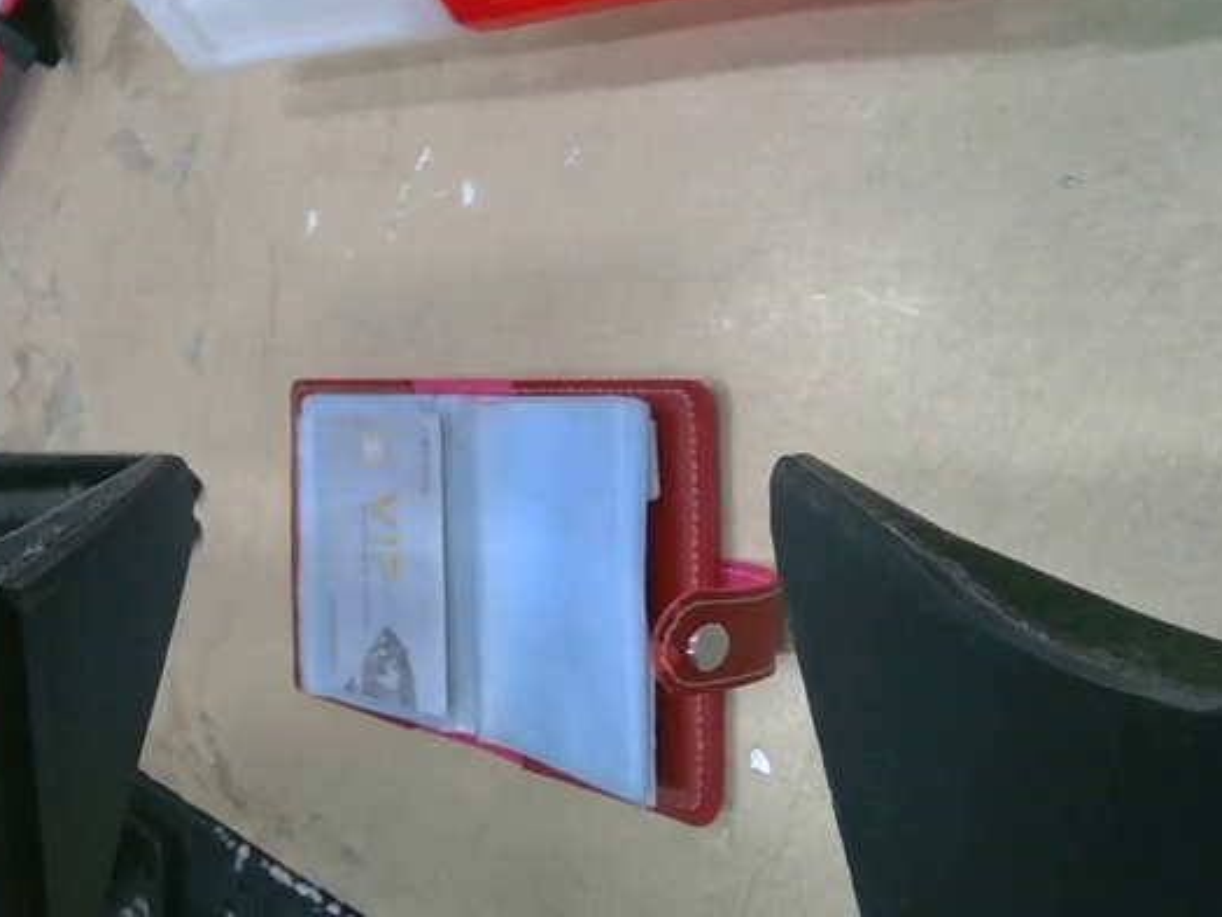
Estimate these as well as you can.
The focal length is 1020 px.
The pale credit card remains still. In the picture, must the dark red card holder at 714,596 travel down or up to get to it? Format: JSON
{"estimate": "up"}

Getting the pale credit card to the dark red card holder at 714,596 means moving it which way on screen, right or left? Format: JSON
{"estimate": "right"}

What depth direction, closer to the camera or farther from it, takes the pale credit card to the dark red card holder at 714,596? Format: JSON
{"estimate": "closer"}

